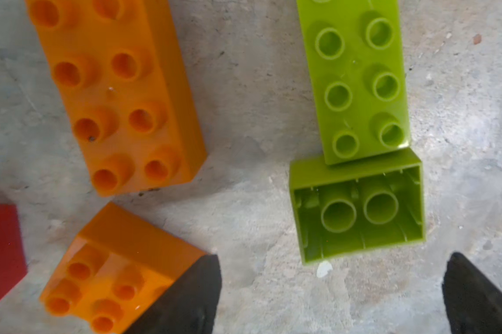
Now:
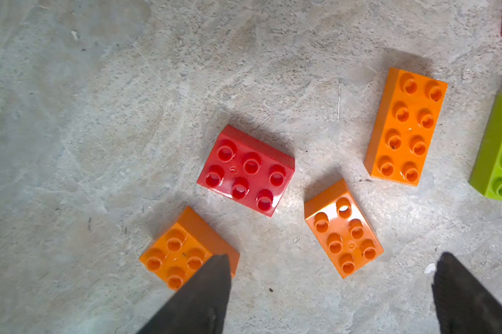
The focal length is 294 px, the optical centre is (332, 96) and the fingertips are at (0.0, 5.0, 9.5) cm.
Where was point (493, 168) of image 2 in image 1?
[315, 109]
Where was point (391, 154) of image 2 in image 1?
[100, 153]
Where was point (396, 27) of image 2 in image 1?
out of view
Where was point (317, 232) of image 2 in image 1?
[64, 314]
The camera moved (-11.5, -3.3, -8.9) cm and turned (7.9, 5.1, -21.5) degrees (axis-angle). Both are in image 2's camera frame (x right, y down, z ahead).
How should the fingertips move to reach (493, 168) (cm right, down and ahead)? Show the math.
In image 1: (315, 109)
Lens distortion: small
Without the rotation = (315, 109) rotated by (-7.9, -5.1, 21.5) degrees = (277, 137)
Shift in x = 277 − 493 = -216 px
Pixels from centre = 277 − 332 = -55 px
Depth = (focal length × move right − pixels from centre × move ahead) / shift = (294 × (-11.5) − (-55) × (-8.9)) / (-216) = (-3381 − 489.5) / (-216) = -3870.5 / (-216) = 17.9 cm
Right of the camera ≈ 9.8 cm
Down from the camera ≈ 4.1 cm
From the fingertips = (right, down, depth) − fingertips = (9.8, 4.1, 17.9) − (0.0, 5.0, 9.5) = (9.8, -0.9, 8.4) cm
Between the fingers? no
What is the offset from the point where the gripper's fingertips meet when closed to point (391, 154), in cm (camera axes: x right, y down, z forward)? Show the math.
In image 1: (100, 153)
Lens distortion: small
Without the rotation = (100, 153) rotated by (-7.9, -5.1, 21.5) degrees = (37, 97)
Shift in x = 37 − 391 = -354 px
Pixels from centre = 37 − 332 = -295 px
Depth = (focal length × move right − pixels from centre × move ahead) / shift = (294 × (-11.5) − (-295) × (-8.9)) / (-354) = (-3381 − 2625.5) / (-354) = -6006.5 / (-354) = 17.0 cm
Right of the camera ≈ 3.4 cm
Down from the camera ≈ 3.2 cm
From the fingertips = (right, down, depth) − fingertips = (3.4, 3.2, 17.0) − (0.0, 5.0, 9.5) = (3.4, -1.8, 7.5) cm
Between the fingers? no
